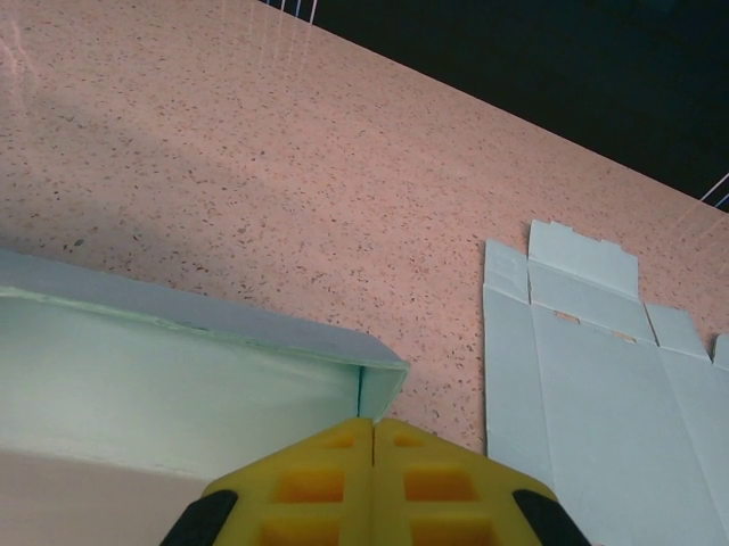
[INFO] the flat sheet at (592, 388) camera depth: 27.1 cm
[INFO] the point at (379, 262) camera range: 28.9 cm
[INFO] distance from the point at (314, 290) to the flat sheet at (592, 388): 17.9 cm
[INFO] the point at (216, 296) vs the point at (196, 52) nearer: the point at (216, 296)
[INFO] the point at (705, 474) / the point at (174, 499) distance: 28.1 cm
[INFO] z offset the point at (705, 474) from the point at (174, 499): 10.0 cm
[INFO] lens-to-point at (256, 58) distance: 42.1 cm
